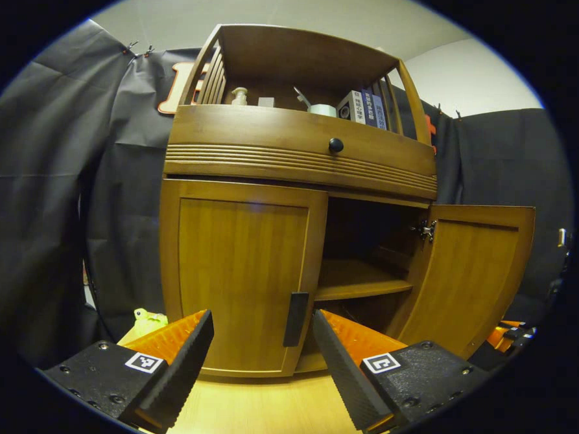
<question>Could you estimate how far pixel (224, 355) is from the camera?</question>
<answer>That's 13 in.</answer>
<question>Could you estimate how far pixel (434, 293) is from the camera?</question>
<answer>That's 12 in.</answer>
<question>Could you estimate how far pixel (150, 299) is from the camera?</question>
<answer>That's 23 in.</answer>
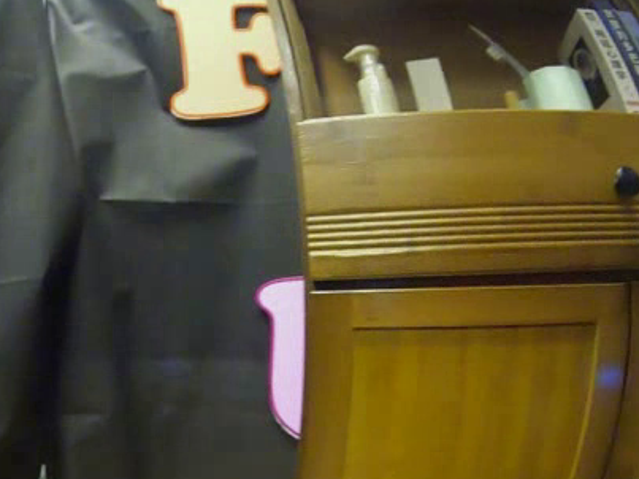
<question>Could you estimate how far pixel (88, 149) is from the camera?</question>
<answer>That's 29 in.</answer>
<question>Could you estimate how far pixel (21, 249) is from the camera?</question>
<answer>That's 21 in.</answer>
<question>Could you estimate how far pixel (371, 54) is from the camera?</question>
<answer>That's 26 in.</answer>
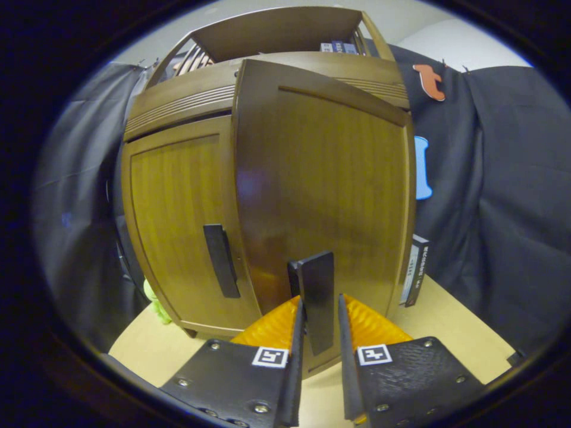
<question>Could you estimate how far pixel (176, 275) is from the camera?</question>
<answer>That's 12 in.</answer>
<question>Could you estimate how far pixel (449, 327) is from the camera?</question>
<answer>That's 12 in.</answer>
<question>Could you estimate how far pixel (202, 193) is from the camera?</question>
<answer>That's 10 in.</answer>
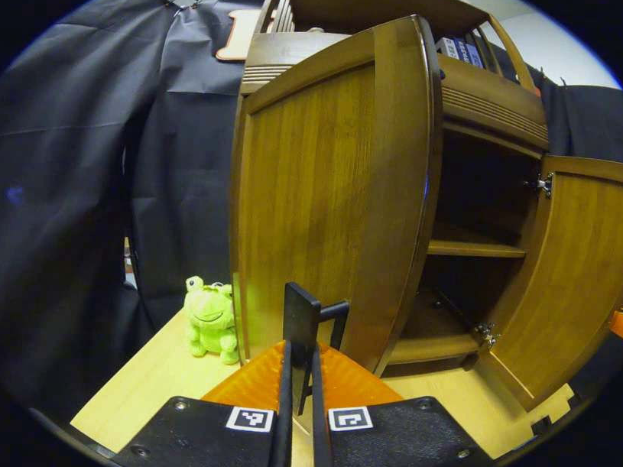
<question>Could you estimate how far pixel (108, 246) is from the camera?</question>
<answer>That's 18 in.</answer>
<question>Could you estimate how far pixel (475, 291) is from the camera?</question>
<answer>That's 19 in.</answer>
<question>Could you estimate how far pixel (180, 124) is from the camera?</question>
<answer>That's 22 in.</answer>
